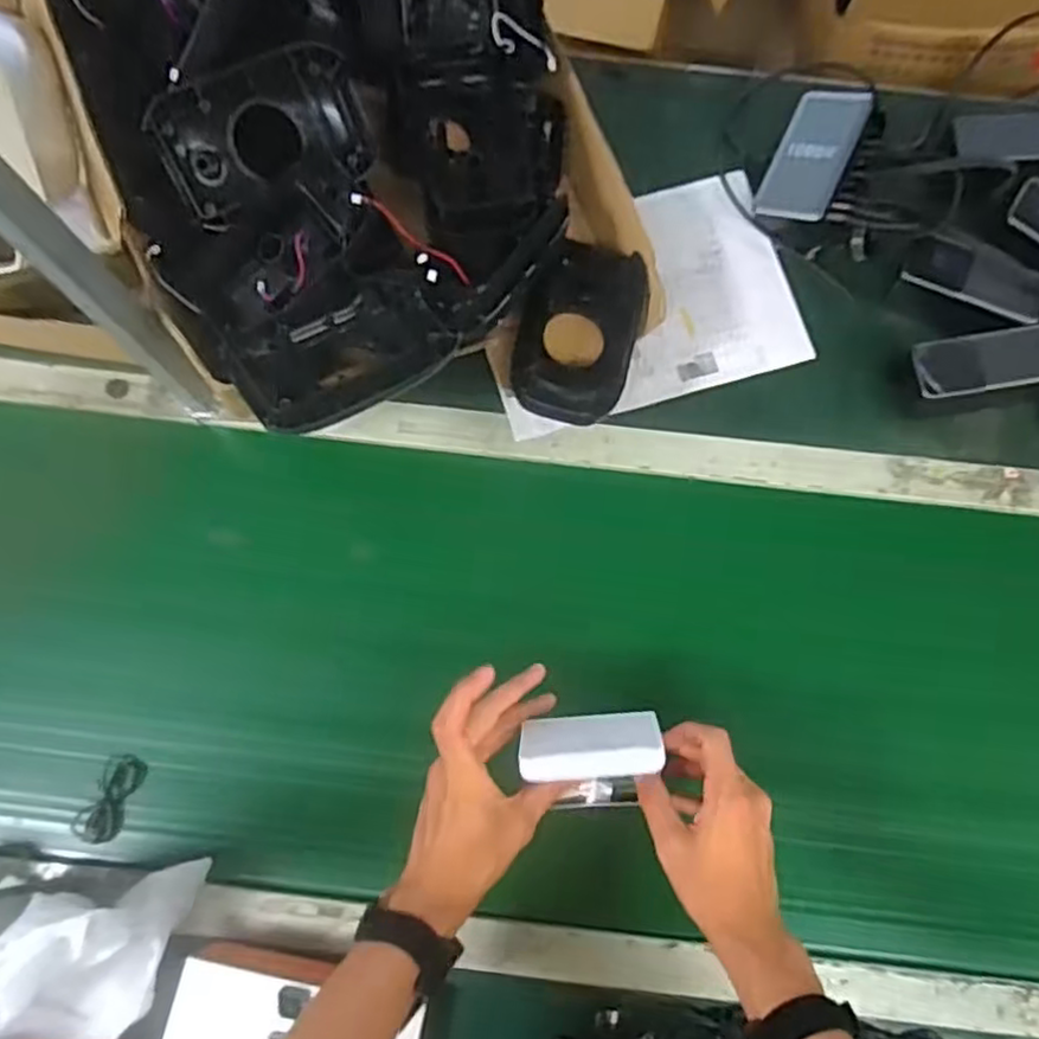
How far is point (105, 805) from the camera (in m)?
0.646
